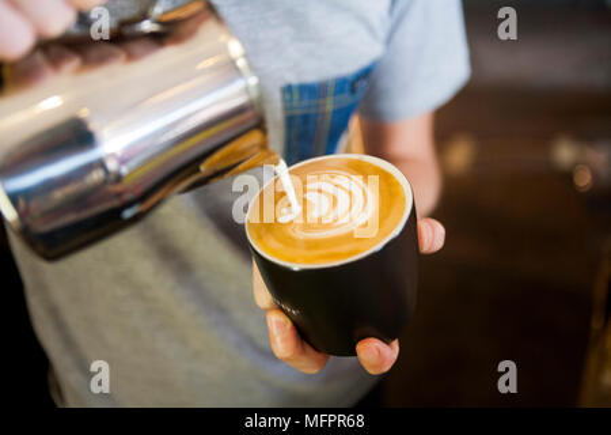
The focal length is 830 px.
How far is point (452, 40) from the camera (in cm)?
59.8
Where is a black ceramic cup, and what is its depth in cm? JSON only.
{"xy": [350, 287], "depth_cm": 41.3}
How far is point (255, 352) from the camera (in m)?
0.595
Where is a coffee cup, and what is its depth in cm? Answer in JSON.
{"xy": [338, 249], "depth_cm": 42.7}
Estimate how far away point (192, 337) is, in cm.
58.3
